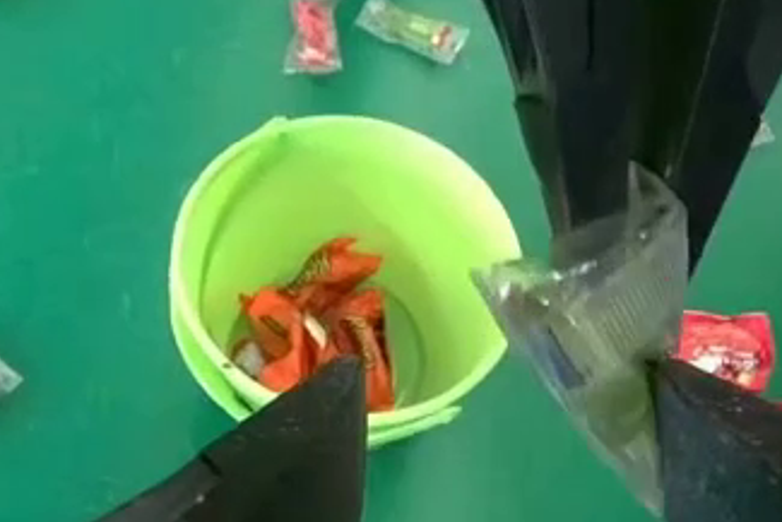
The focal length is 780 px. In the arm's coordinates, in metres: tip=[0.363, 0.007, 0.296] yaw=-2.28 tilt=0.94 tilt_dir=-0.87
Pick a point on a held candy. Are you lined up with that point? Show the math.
Held candy: pixel (590, 306)
Spot straight below the gripper: (512, 391)
Offset right in the picture ≈ 0.006 m
Offset up in the picture ≈ 0.005 m
Picture right, in the arm's axes = (cos(yaw), sin(yaw)) = (cos(-2.28), sin(-2.28)) = (-0.651, -0.759)
Picture up, in the arm's axes = (-sin(yaw), cos(yaw)) = (0.759, -0.651)
Move = offset right × picture right + offset up × picture up = 0.006 × (-0.651, -0.759) + 0.005 × (0.759, -0.651) = (0.000, -0.008) m
Goal = tip + move = (0.363, 0.007) + (0.000, -0.008) = (0.363, -0.001) m
Distance to move = √(0.000² + (-0.008)²) = 0.008 m
Lined up (within 0.02 m)? 0.008 < 0.02, so yes
